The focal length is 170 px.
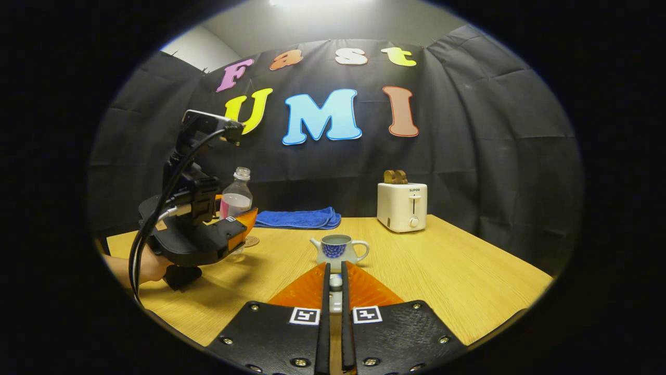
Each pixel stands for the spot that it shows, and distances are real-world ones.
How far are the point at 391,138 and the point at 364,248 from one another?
54.2 centimetres

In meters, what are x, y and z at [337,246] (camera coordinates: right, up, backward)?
(0.007, -0.107, -0.274)

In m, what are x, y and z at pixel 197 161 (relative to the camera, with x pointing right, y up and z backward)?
(-0.738, 0.189, -0.667)

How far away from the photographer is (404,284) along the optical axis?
22.1 centimetres

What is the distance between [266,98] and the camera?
0.69 metres

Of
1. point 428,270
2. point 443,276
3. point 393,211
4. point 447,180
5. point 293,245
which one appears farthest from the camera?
point 447,180

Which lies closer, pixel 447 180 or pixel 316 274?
pixel 316 274

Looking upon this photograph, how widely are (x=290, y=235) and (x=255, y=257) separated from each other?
177mm

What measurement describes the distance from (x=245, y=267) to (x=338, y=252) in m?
0.20

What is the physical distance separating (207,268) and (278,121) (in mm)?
724

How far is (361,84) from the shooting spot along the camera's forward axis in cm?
65.9

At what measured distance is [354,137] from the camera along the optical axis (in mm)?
677

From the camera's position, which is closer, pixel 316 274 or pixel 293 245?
pixel 316 274

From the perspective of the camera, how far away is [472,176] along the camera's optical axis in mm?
562

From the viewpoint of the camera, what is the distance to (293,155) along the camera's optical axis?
2.298 ft

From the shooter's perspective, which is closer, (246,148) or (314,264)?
(314,264)

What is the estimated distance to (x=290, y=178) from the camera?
71.3 cm

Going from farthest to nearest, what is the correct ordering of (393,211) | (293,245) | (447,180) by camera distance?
(447,180)
(393,211)
(293,245)

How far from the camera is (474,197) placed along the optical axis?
0.56 meters

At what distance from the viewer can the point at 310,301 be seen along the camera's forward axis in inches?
3.06

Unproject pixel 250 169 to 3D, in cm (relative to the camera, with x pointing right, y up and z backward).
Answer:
(-39.6, 12.3, -71.7)

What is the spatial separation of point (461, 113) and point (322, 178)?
84.7 cm

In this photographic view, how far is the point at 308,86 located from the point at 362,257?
865 mm
